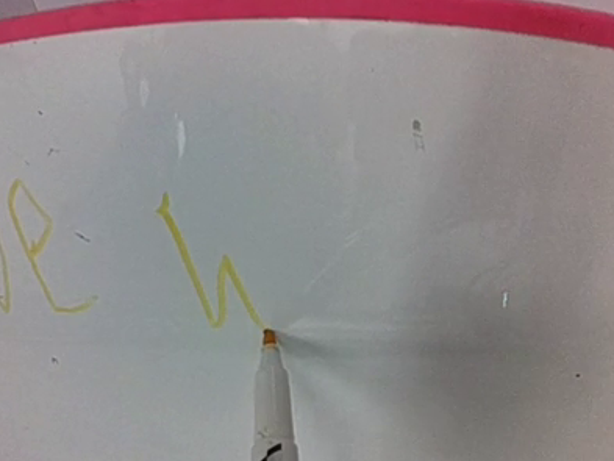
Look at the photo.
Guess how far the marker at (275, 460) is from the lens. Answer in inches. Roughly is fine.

Approximately 4 in.

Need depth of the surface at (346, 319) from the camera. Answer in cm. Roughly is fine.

Approximately 13 cm.

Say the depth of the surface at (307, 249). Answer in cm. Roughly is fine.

Approximately 12 cm.

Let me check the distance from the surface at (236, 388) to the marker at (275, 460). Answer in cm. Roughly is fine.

Approximately 5 cm.

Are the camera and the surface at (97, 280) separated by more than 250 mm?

No.

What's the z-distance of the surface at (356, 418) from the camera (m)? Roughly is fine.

Approximately 0.15 m.

